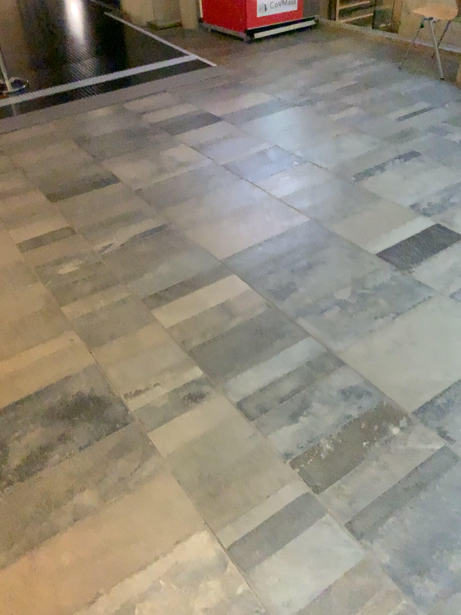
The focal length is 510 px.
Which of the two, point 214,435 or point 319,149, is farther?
point 319,149

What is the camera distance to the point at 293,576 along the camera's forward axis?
134cm

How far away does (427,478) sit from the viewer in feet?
5.03

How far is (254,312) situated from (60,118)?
2.97m

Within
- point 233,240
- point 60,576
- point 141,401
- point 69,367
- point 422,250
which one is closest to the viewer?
point 60,576

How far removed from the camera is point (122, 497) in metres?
1.54

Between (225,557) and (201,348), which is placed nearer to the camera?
(225,557)

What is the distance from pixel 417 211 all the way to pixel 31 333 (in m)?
2.03

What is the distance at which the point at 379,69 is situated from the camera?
15.8 feet

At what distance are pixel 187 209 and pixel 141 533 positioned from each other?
1.86m

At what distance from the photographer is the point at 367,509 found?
1.47 m

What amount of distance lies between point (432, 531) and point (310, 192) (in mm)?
2006

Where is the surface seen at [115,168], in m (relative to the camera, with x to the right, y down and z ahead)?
(-0.75, -0.88, 3.37)

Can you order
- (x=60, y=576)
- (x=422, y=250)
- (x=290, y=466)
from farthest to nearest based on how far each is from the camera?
(x=422, y=250)
(x=290, y=466)
(x=60, y=576)

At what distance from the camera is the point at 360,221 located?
2.69 m

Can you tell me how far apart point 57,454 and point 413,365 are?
128cm

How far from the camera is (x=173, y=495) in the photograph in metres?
1.54

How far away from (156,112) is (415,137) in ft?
6.68

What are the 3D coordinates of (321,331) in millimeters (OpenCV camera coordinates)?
(372, 123, 2057)

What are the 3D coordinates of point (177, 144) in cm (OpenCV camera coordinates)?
(-37, -111, 363)

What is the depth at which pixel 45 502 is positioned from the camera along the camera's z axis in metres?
1.54

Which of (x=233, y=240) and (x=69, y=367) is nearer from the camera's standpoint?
(x=69, y=367)

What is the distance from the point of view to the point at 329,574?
1342 mm
